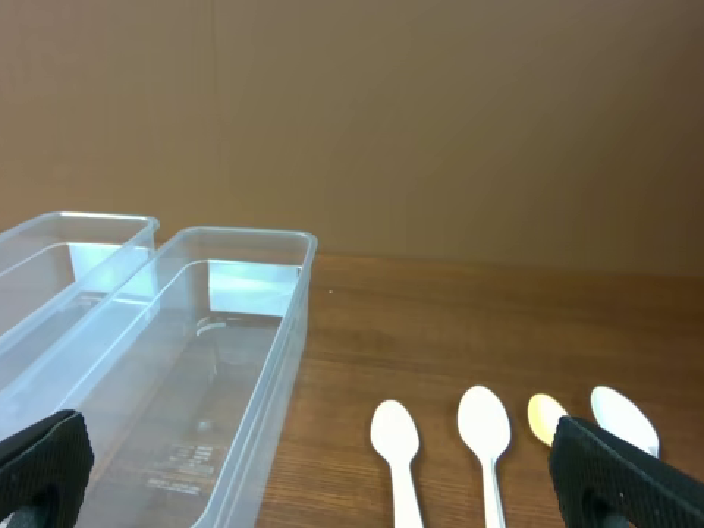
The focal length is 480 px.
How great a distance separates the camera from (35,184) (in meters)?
0.637

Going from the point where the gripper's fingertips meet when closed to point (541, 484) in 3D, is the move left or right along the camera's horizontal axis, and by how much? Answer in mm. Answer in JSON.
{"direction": "right", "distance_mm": 131}

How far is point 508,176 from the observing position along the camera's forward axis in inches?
22.62

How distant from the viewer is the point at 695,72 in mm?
507

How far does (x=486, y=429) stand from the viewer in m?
0.343

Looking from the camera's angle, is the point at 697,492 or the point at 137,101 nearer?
the point at 697,492

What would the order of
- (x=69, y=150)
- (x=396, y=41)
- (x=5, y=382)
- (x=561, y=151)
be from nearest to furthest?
1. (x=5, y=382)
2. (x=396, y=41)
3. (x=561, y=151)
4. (x=69, y=150)

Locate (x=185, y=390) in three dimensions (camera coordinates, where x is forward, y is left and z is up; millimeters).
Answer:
(380, 136, -104)

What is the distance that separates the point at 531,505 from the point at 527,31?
0.445 meters

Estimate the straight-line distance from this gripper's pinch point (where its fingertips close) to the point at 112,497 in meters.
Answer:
0.266

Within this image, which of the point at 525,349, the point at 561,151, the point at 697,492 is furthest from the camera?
the point at 561,151

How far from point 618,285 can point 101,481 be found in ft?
1.879

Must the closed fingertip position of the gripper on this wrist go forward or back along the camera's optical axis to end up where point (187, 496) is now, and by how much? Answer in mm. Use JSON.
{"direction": "forward", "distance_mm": 198}

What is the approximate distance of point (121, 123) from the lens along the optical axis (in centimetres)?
58.9

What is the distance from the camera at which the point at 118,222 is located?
463mm

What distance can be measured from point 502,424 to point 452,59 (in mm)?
379

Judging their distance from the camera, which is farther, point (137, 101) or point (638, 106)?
point (137, 101)

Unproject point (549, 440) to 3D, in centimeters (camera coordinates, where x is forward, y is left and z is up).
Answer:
(34.3, -13.8, -12.4)

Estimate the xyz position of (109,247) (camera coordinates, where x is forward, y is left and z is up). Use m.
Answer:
(0.476, 0.252, 0.018)

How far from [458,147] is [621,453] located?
521mm

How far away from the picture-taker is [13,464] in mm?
69

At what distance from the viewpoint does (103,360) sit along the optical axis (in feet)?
1.340

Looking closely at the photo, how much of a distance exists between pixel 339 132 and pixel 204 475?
405 millimetres

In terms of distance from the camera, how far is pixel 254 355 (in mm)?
428

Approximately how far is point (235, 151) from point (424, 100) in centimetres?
23.9

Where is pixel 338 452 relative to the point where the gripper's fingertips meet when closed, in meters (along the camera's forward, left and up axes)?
(0.239, 0.003, -0.098)

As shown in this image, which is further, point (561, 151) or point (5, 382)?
point (561, 151)
